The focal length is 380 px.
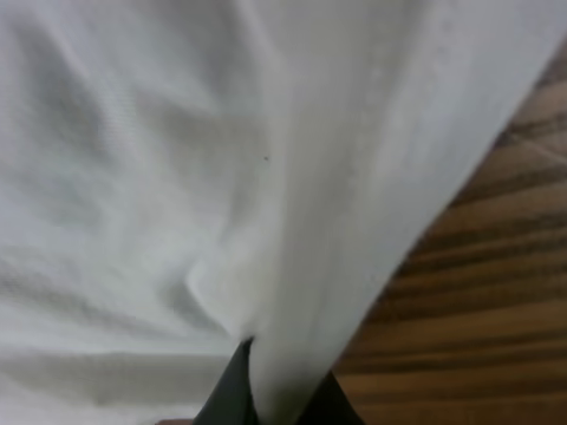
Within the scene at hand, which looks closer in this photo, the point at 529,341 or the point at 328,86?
the point at 328,86

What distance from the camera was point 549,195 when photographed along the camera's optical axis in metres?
0.06

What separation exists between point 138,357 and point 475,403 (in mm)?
95

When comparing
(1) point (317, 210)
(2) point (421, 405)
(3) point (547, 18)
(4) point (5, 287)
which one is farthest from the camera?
(2) point (421, 405)

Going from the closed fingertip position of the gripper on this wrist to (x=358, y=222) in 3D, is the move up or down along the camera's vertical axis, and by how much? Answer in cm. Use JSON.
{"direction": "up", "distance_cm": 3.3}

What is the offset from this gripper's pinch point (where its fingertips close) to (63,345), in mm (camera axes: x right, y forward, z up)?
(-58, 5, -1)

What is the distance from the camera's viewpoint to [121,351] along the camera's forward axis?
0.10 metres

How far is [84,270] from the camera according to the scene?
0.272ft

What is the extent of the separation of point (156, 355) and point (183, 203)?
0.173 feet

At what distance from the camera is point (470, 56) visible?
1.93 inches

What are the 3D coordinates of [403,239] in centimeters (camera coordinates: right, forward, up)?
(2.2, 7.0, -0.5)

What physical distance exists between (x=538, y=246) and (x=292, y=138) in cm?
4.9

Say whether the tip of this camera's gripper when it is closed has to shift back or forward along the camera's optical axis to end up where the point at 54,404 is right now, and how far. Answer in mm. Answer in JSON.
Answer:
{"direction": "forward", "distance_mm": 24}

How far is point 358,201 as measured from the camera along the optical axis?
65mm

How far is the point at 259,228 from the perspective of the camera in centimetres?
7.1

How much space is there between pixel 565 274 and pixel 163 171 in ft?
0.25

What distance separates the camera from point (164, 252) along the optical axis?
0.08 metres

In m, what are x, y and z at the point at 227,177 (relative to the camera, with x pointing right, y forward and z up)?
(-0.010, 0.065, 0.006)

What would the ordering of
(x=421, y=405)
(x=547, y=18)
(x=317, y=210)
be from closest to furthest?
(x=547, y=18), (x=317, y=210), (x=421, y=405)

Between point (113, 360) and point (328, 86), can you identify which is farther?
point (113, 360)

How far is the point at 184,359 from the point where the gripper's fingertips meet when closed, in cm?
2.7

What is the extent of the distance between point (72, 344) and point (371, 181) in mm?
88

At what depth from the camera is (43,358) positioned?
105 mm

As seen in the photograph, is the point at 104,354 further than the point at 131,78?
Yes

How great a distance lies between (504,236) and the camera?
6.8 cm

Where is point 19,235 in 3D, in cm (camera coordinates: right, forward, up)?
(-5.4, 7.8, -0.5)
